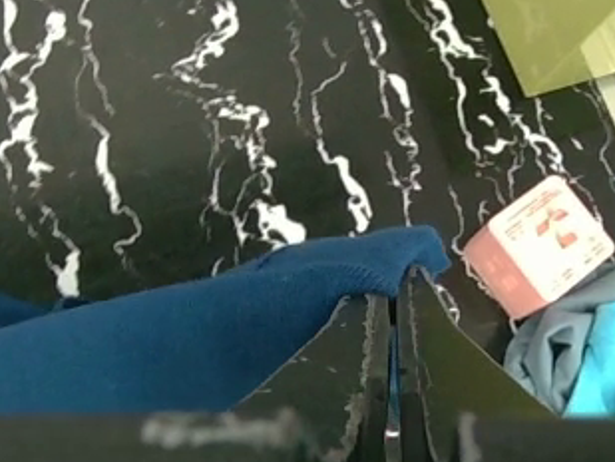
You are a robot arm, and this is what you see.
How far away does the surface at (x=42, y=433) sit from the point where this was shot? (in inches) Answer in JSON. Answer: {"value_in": 1.4}
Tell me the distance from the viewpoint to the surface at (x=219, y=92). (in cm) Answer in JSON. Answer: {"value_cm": 51.1}
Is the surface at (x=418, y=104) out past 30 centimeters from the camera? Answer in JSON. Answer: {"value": true}
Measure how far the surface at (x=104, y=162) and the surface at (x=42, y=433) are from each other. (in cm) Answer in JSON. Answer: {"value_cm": 46.9}
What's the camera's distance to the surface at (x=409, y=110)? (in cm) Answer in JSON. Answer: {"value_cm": 52.6}
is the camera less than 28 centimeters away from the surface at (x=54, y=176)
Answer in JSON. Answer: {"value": false}
